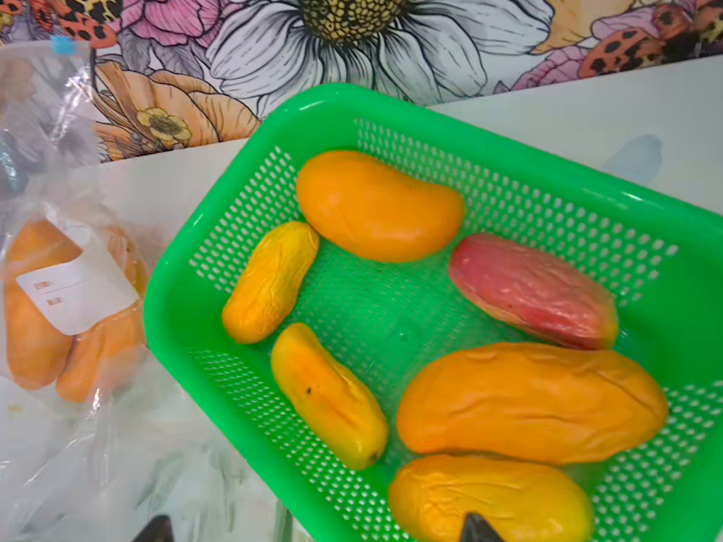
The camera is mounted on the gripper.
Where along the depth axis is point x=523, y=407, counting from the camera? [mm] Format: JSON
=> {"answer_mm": 262}
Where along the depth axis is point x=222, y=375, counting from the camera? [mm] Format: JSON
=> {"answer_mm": 314}
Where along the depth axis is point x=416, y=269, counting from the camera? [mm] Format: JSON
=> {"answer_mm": 380}
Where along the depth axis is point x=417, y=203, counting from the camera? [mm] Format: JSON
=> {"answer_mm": 339}
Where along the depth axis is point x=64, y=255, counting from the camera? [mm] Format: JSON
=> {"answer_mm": 308}
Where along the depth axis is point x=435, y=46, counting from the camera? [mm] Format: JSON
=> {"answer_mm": 412}
